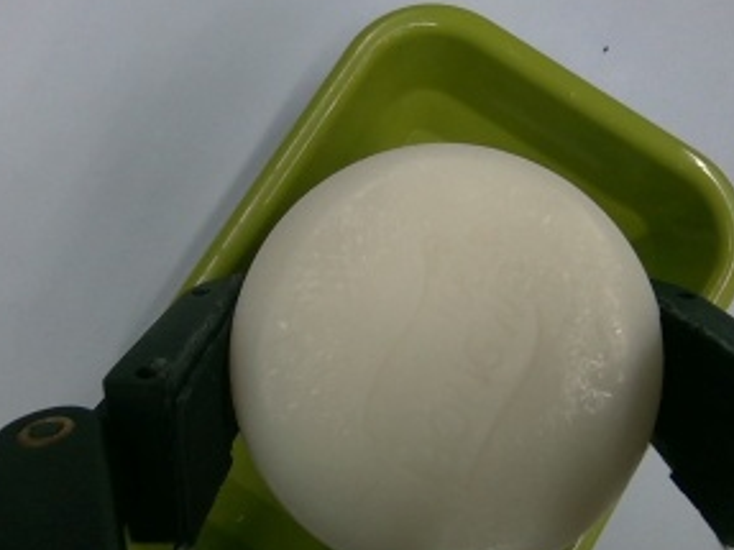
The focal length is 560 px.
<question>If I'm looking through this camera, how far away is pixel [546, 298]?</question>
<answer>Approx. 75 mm.</answer>
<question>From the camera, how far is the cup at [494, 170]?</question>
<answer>I can't see the cup here.</answer>
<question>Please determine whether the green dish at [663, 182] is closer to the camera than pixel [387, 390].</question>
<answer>No.</answer>
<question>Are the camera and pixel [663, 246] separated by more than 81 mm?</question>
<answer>Yes.</answer>
